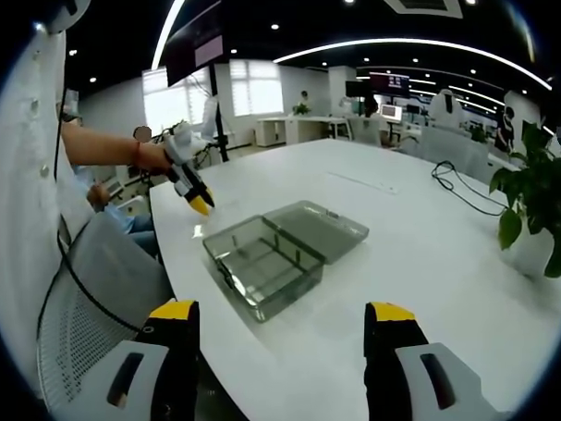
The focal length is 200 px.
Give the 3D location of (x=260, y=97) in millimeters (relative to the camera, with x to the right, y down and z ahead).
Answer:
(-589, -3252, 4951)

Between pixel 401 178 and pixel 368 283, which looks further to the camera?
pixel 401 178

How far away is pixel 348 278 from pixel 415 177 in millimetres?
580

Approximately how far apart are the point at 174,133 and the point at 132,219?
34.92 inches

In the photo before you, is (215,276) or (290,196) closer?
(215,276)

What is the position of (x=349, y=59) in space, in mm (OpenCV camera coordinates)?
(2027, -4495, 4255)

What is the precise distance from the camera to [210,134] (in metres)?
0.95

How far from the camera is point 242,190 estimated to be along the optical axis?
1.893ft

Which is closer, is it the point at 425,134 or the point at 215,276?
the point at 215,276

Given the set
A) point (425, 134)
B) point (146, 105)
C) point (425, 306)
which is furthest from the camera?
point (146, 105)

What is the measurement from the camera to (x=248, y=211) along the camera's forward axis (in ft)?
1.51

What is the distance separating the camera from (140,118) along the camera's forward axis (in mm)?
3430

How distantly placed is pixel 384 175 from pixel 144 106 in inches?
204.35

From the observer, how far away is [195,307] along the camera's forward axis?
89 mm

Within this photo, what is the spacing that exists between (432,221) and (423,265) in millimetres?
165

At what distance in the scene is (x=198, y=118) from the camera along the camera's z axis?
14.105ft

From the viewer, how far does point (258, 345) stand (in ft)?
0.60

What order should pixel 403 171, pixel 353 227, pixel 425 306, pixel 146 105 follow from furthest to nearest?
pixel 146 105 → pixel 403 171 → pixel 353 227 → pixel 425 306

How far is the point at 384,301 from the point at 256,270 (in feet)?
0.64

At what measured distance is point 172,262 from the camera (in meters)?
0.32

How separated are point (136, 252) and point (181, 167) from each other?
0.22 meters

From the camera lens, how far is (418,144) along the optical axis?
6.073 ft

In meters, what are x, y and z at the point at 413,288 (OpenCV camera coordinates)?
(0.196, 0.112, 0.222)
